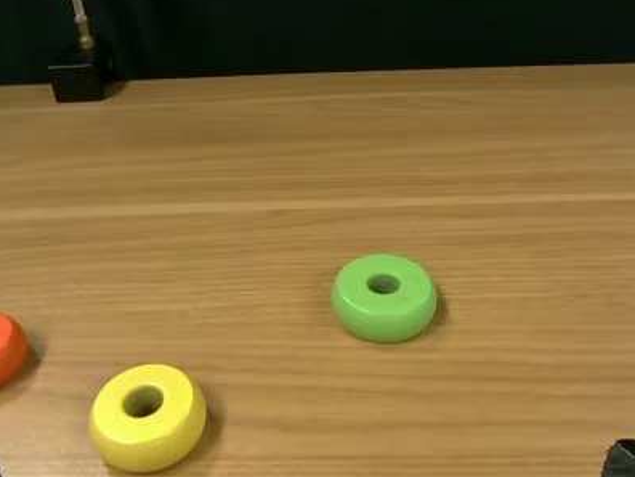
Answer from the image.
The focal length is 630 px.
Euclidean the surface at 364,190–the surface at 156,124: 8.1 inches
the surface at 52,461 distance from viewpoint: 10.2 inches
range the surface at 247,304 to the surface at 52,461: 4.9 inches
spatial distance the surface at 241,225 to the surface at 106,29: 15.0 inches
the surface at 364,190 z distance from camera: 16.8 inches
